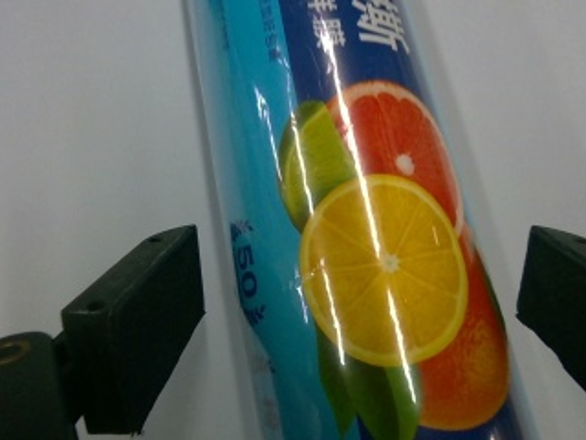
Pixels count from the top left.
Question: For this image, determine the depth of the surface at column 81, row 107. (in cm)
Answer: 13.9 centimetres

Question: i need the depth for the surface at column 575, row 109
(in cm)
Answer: 13.6 centimetres

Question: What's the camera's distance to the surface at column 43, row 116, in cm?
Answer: 13.8 centimetres

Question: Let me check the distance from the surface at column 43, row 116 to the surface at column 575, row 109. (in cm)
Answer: 18.6 centimetres

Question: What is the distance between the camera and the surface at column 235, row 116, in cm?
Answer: 8.4 centimetres

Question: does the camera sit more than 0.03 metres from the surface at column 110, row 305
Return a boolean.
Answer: True

